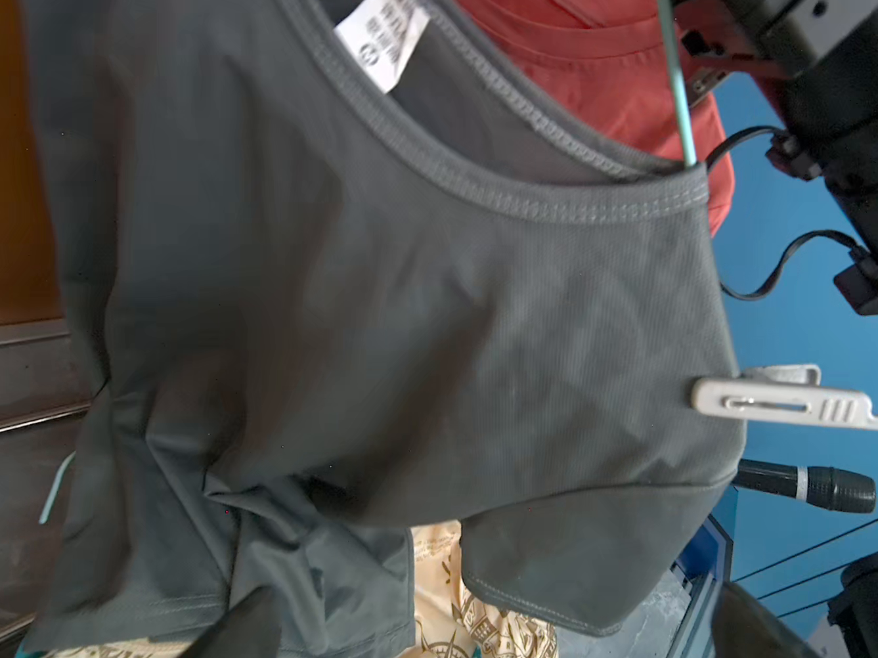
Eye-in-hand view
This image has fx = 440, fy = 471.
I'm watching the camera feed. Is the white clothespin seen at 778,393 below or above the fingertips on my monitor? The white clothespin seen at 778,393 appears above the fingertips in the photo.
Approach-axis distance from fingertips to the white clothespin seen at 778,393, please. 74 millimetres along the approach axis.
